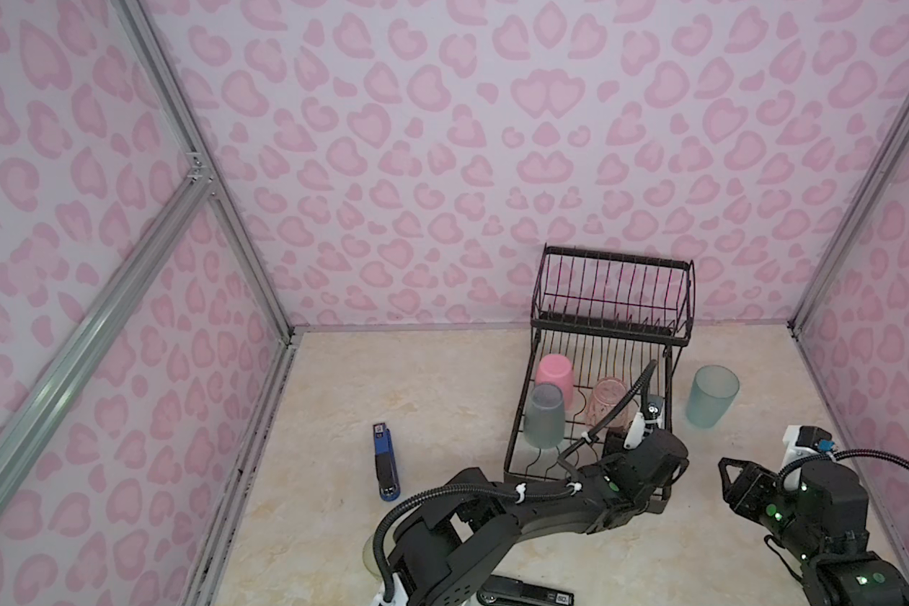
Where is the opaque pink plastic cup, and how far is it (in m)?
(556, 369), 0.990 m
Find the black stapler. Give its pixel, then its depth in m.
(494, 589), 0.806 m
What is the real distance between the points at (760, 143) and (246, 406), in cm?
111.6
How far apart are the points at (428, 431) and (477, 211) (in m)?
0.439
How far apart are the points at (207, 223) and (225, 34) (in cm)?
31.6
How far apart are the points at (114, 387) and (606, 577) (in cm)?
78.8
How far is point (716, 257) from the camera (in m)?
1.131
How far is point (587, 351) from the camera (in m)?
1.152
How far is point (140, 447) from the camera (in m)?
0.819
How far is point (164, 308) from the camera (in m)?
0.868
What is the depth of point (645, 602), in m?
0.849
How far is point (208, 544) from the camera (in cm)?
95.8
